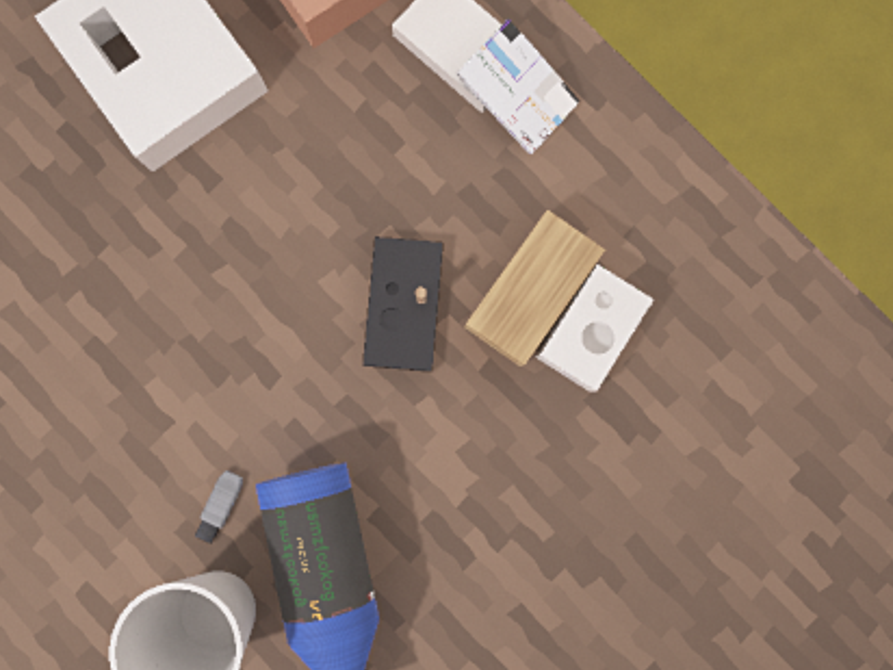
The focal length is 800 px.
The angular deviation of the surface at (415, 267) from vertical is 90°.
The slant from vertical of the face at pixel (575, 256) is 90°.
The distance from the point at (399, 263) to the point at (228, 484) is 18 centimetres.
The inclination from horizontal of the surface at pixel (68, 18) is 1°.
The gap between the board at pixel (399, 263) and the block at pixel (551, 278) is 2 centimetres.
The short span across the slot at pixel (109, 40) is 2 centimetres.
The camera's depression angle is 85°.
